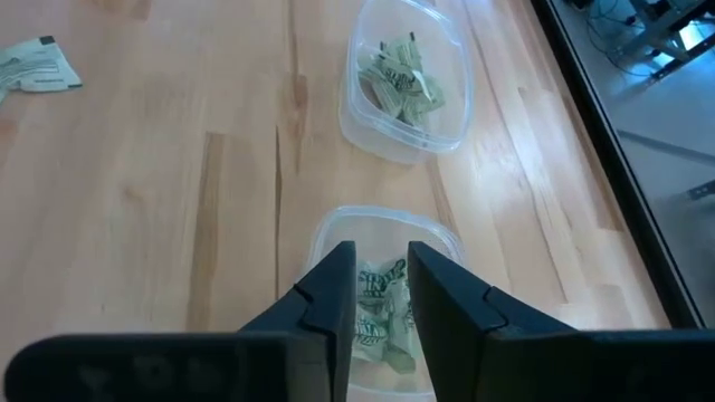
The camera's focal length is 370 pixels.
Compute the x-y correction (end-effector frame, no approach) needed to point the gripper at the container at column 440, row 49. Reply in plain English.

Correction is 62 mm to the right and 66 mm up.

If we only count the gripper's forward direction, how far is the container at column 440, row 49 from the fingertips? Reply in plain English.

That'd be 238 mm.

